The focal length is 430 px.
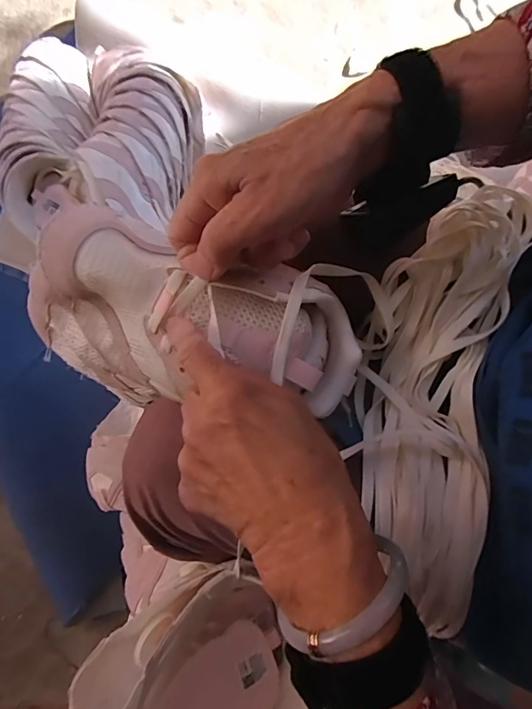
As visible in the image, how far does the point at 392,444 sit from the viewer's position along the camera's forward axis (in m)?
0.318

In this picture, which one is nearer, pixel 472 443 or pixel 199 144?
pixel 472 443

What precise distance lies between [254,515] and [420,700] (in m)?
0.099

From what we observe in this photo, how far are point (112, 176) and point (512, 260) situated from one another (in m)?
0.530

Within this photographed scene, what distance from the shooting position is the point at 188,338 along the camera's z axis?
0.799 ft

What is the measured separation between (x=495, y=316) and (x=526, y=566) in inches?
6.80

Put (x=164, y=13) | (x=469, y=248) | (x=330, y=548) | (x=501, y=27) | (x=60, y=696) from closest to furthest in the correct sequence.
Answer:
(x=330, y=548)
(x=501, y=27)
(x=469, y=248)
(x=60, y=696)
(x=164, y=13)

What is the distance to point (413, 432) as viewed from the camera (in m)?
0.325

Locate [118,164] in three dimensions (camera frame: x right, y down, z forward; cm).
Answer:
(-21.4, -27.7, 62.9)

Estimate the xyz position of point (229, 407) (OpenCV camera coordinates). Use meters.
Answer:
(-0.017, 0.025, 0.204)

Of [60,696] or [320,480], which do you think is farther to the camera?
[60,696]

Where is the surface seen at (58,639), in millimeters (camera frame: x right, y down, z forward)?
(-328, 450, 676)

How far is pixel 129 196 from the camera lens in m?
0.621

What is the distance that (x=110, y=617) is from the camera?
0.694 meters

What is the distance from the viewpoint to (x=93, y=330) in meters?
0.307

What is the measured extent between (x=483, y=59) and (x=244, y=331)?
0.184m

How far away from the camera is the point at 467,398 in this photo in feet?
1.044

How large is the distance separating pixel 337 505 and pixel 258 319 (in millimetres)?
130

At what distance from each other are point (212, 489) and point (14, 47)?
1131 mm

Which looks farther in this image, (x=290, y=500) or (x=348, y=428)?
(x=348, y=428)

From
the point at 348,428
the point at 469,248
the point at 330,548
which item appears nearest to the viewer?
the point at 330,548

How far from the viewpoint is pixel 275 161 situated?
0.207m

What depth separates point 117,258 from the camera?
0.855 feet
